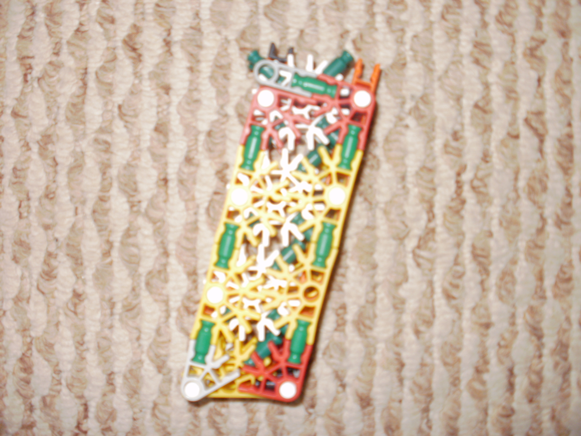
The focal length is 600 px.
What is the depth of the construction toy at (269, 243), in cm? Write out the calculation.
Endpoints: (311, 54), (239, 397)
Actual size ≈ 13.8 cm
Apparent size = √((311 − 239)² + (397 − 54)²) = 350 px
Depth = focal length × actual size / apparent size = 600 × 13.8 / 350 = 23.7 cm
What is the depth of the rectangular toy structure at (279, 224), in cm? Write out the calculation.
Endpoints: (311, 53), (239, 397)
Actual size ≈ 13.8 cm
Apparent size = √((311 − 239)² + (397 − 53)²) = 351 px
Depth = focal length × actual size / apparent size = 600 × 13.8 / 351 = 23.6 cm
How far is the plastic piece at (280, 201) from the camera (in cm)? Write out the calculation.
Endpoints: (312, 54), (242, 397)
Actual size ≈ 13.8 cm
Apparent size = √((312 − 242)² + (397 − 54)²) = 350 px
Depth = focal length × actual size / apparent size = 600 × 13.8 / 350 = 23.7 cm
